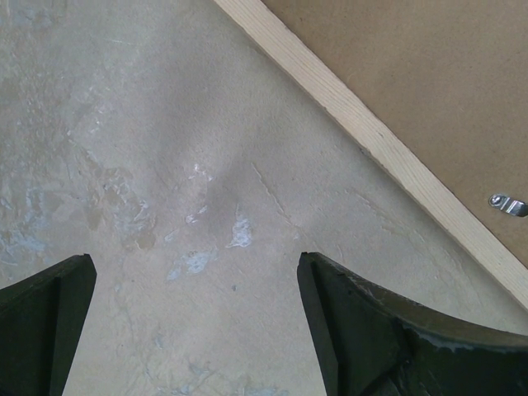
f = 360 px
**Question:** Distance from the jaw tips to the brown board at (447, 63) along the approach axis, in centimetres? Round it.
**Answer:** Estimated 9 cm.

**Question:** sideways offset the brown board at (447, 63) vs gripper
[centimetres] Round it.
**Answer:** For the brown board at (447, 63): 12 cm right.

